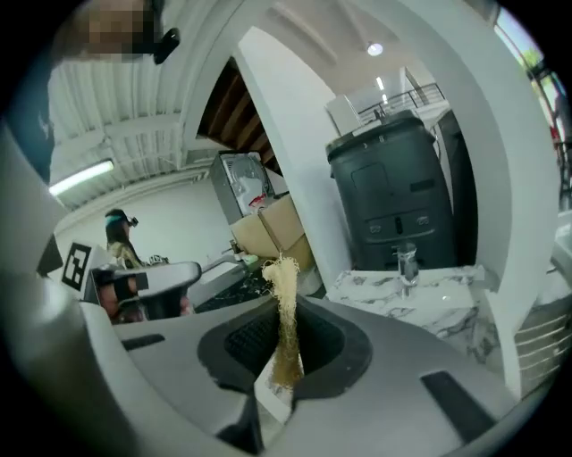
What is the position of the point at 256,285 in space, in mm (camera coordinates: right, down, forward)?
(-162, 294, 681)

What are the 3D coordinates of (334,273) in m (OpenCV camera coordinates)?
(0.310, 0.287, 0.839)

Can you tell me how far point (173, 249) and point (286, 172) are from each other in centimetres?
296.7

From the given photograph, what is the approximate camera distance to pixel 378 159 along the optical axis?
488 millimetres

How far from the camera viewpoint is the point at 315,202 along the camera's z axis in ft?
2.628

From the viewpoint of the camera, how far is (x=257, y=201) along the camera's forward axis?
3.662ft

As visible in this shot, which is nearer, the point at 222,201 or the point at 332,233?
the point at 332,233

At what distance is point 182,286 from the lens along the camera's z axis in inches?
5.03

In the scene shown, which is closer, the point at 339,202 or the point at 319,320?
the point at 319,320

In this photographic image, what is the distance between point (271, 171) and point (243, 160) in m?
1.125

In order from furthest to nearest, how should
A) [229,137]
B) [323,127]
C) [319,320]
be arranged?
[229,137]
[323,127]
[319,320]

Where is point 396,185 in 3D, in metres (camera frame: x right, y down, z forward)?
(0.472, -0.194, 0.478)

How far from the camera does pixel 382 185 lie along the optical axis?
51.8cm

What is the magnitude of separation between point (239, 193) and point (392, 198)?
1367mm

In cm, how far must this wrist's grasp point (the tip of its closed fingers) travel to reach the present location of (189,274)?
11.6

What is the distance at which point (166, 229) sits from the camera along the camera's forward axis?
2299 millimetres

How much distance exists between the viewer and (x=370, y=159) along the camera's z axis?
1.675 feet

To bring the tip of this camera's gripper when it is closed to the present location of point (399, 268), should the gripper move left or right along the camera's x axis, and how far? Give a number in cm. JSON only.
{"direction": "right", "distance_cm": 28.0}

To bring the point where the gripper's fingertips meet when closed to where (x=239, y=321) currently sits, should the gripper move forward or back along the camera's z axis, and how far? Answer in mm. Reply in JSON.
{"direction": "back", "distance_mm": 42}

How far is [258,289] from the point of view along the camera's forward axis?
682 millimetres

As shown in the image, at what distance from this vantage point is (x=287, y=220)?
30.02 inches

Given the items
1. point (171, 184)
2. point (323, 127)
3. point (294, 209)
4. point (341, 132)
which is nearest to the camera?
point (294, 209)

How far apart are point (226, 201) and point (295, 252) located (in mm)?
1191

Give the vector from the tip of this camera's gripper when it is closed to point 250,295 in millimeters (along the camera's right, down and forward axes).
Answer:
(-183, 289, 541)

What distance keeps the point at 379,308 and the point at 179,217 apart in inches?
135.70

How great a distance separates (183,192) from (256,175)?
7.344 ft

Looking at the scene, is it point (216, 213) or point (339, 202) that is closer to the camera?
point (339, 202)
